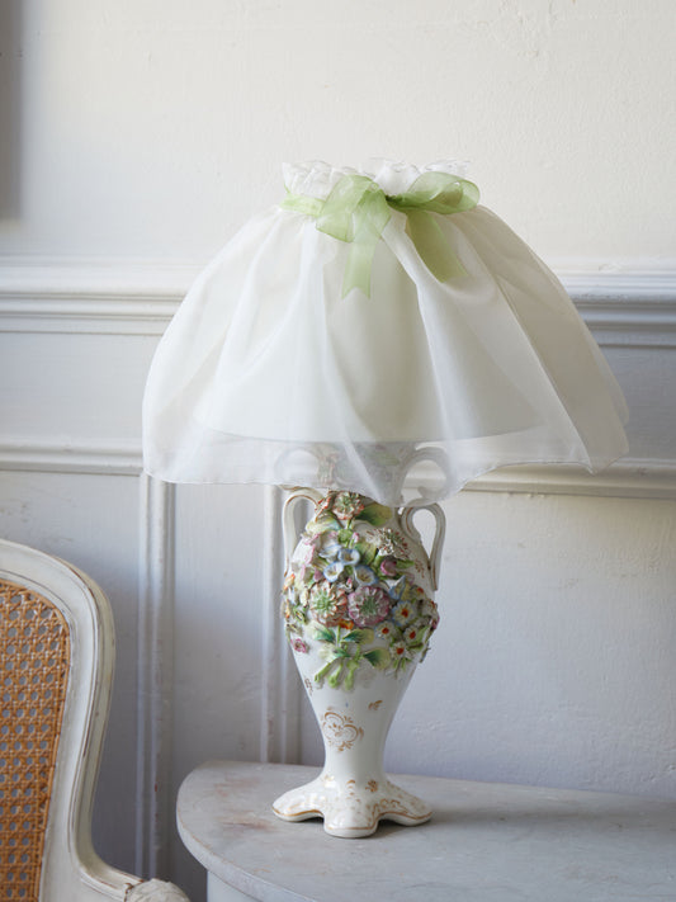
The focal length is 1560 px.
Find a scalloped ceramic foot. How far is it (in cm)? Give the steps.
Location: (351, 806)
Edges: (274, 803), (429, 808)
Span in pixels = sqrt((429 - 274)**2 + (808 - 803)**2) = 155 px
True span ~ 13.0 cm
Distance from the camera = focal length * true span / span in pixels = 1560 * 13.0 / 155 = 130.8 cm
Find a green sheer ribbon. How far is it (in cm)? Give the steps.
Location: (372, 216)
Edges: (286, 208), (476, 203)
Span in pixels = sqrt((476 - 286)**2 + (208 - 203)**2) = 190 px
True span ~ 14.8 cm
Distance from the camera = focal length * true span / span in pixels = 1560 * 14.8 / 190 = 121.5 cm
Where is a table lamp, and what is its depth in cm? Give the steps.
Location: (372, 420)
Edges: (331, 831), (397, 166)
Span in pixels = sqrt((397 - 331)**2 + (831 - 166)**2) = 668 px
True span ~ 52.7 cm
Distance from the camera = focal length * true span / span in pixels = 1560 * 52.7 / 668 = 123.1 cm
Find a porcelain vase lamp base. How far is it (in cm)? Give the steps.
Location: (357, 650)
Edges: (354, 837), (359, 495)
Span in pixels = sqrt((359 - 354)**2 + (837 - 495)**2) = 342 px
True span ~ 28.1 cm
Distance from the camera = focal length * true span / span in pixels = 1560 * 28.1 / 342 = 128.2 cm
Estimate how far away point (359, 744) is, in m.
1.296
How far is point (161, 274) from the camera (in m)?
1.546
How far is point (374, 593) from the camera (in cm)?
125.9
